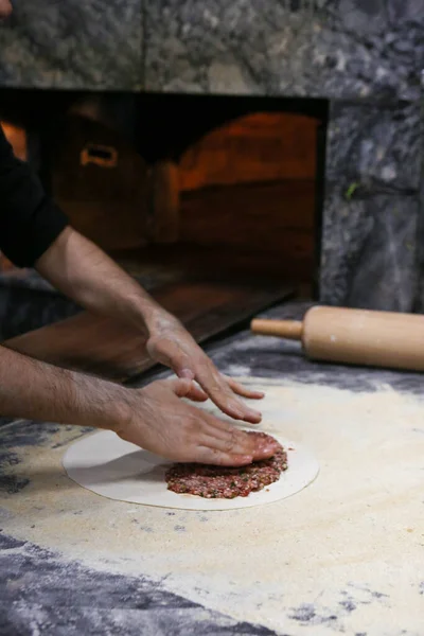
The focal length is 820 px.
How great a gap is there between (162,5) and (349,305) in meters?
1.38

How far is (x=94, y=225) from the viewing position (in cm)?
448

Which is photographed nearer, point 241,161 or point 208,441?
point 208,441

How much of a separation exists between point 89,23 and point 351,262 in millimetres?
1395

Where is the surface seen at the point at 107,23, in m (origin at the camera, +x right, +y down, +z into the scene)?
(-0.41, -1.15, 3.22)

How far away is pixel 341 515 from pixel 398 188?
6.16 ft

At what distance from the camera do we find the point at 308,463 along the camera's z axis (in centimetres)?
180

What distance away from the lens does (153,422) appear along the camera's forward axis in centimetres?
164

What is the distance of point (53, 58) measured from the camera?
3270 millimetres

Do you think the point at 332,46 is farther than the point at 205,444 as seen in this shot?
Yes

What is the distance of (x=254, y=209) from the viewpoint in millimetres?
5949

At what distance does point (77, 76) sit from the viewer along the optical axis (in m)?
3.28

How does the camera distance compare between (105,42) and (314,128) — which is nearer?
(105,42)

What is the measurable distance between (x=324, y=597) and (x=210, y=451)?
1.50 ft

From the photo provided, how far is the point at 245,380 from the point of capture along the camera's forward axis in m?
2.42

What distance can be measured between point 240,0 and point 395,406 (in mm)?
1728

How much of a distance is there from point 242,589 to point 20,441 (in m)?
0.80

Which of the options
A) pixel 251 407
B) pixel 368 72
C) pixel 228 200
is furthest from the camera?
pixel 228 200

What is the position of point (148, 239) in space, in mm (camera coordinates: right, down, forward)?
(-371, -465, 4836)

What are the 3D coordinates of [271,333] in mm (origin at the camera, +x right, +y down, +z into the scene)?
(191, 49, 2617)

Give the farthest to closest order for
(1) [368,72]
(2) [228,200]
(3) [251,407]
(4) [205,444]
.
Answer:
(2) [228,200]
(1) [368,72]
(3) [251,407]
(4) [205,444]

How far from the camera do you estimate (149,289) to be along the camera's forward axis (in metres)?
3.58

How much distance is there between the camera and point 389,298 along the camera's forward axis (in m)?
3.26
